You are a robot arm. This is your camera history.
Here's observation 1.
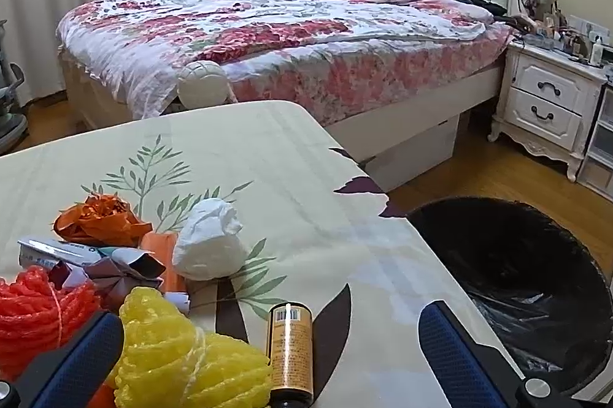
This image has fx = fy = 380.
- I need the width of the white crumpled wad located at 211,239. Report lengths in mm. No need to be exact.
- 37 mm
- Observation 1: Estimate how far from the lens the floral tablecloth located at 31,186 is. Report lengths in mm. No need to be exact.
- 341 mm
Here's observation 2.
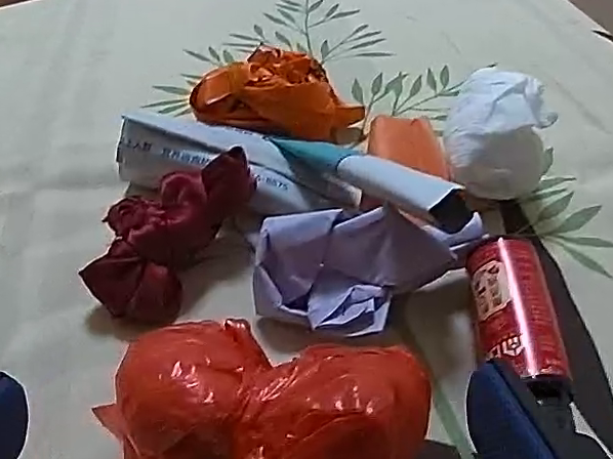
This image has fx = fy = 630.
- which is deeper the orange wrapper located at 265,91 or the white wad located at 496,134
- the orange wrapper
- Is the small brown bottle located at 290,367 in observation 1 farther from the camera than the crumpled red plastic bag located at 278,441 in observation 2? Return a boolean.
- true
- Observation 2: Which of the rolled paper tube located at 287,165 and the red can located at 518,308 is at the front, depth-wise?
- the red can
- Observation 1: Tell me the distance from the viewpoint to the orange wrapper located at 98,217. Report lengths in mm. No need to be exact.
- 237 mm
